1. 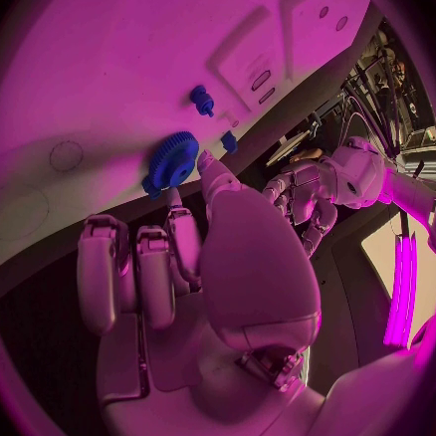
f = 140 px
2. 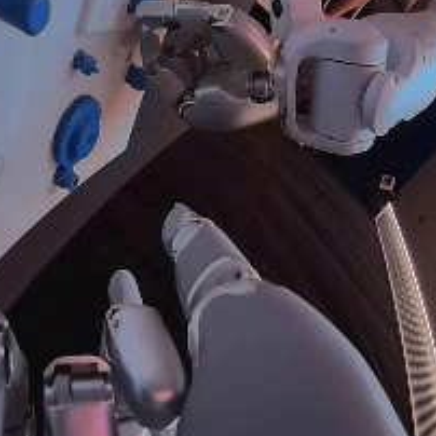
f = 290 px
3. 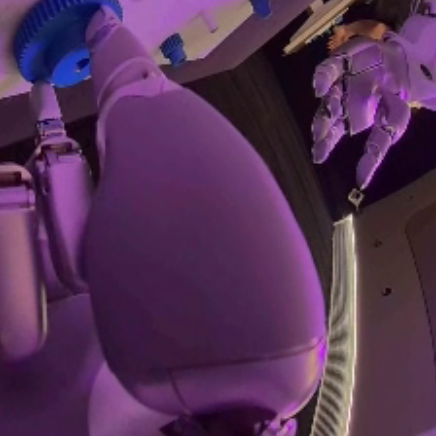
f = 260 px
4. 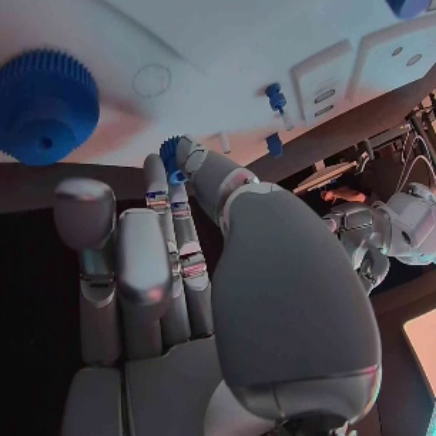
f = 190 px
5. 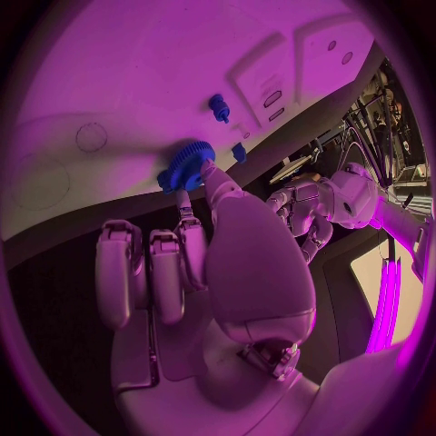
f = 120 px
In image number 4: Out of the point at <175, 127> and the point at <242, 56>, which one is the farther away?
The point at <175, 127>.

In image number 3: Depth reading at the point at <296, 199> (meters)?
1.903 m.

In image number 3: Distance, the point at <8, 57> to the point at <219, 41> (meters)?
0.306 m.

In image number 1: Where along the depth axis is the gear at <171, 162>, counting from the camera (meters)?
0.123 m.

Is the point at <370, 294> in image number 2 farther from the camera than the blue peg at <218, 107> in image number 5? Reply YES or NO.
YES.

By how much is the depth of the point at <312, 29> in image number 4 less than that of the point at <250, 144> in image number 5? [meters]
0.117 m.

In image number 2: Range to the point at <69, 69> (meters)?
0.222 m.

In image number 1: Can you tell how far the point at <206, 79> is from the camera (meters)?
0.081 m.

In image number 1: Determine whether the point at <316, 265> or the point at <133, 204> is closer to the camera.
The point at <133, 204>.

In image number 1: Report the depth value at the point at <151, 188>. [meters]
0.146 m.

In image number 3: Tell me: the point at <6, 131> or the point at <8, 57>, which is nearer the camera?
The point at <8, 57>.

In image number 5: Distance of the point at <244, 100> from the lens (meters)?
0.102 m.

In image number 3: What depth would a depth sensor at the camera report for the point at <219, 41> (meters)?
0.340 m.

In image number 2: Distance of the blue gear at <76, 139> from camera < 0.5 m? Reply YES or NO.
YES.

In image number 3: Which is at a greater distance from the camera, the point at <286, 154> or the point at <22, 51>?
The point at <286, 154>.

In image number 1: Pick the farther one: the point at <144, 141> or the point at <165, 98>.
The point at <144, 141>.

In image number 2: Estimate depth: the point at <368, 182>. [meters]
2.881 m.

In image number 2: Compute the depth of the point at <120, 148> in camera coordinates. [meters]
0.422 m.

